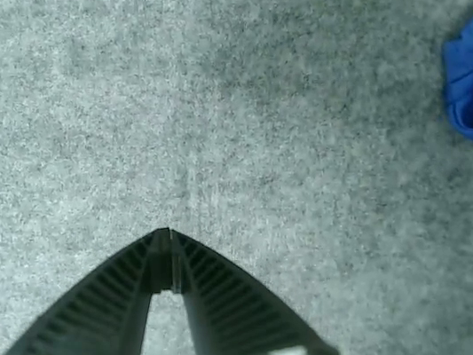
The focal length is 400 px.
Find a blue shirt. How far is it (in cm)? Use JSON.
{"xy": [467, 82], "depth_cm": 18.4}
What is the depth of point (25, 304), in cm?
23.4
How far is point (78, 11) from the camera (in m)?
0.195
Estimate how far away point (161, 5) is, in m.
0.192
